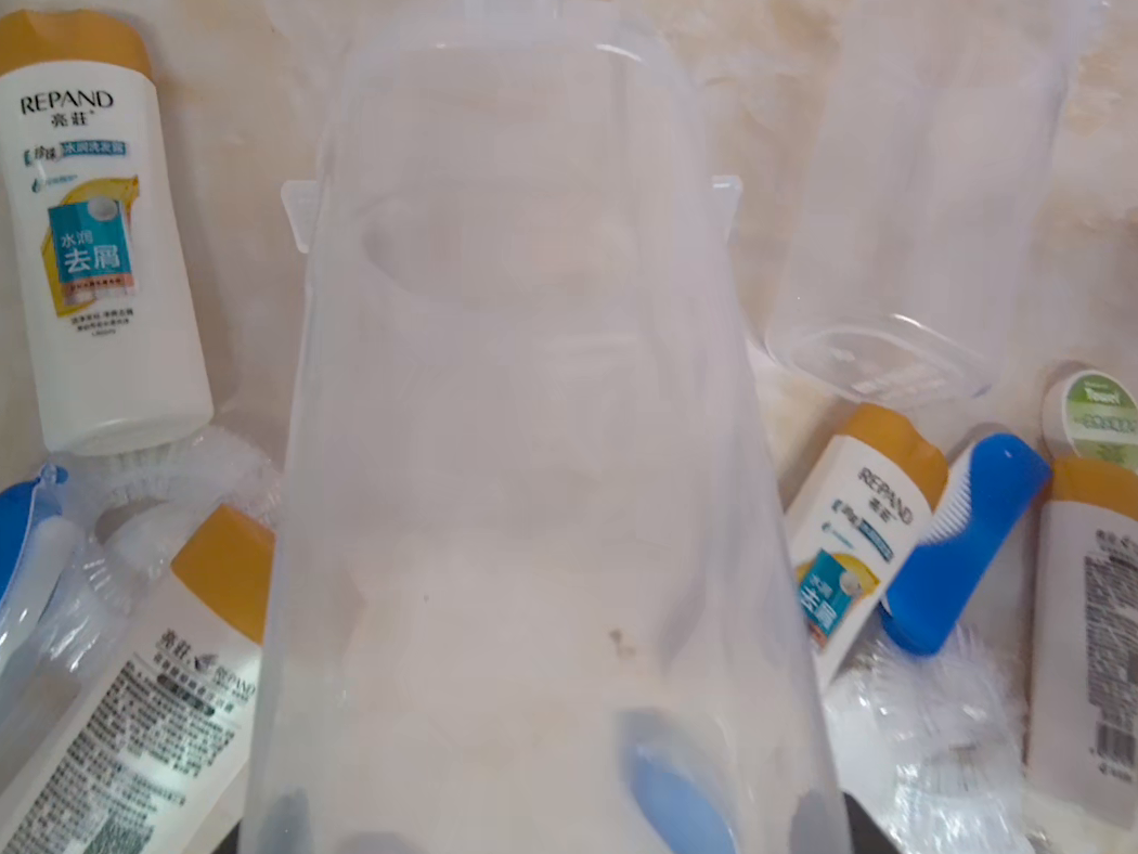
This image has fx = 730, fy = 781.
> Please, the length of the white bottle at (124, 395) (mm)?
about 118 millimeters
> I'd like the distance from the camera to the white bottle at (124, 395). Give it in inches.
about 7.5 inches
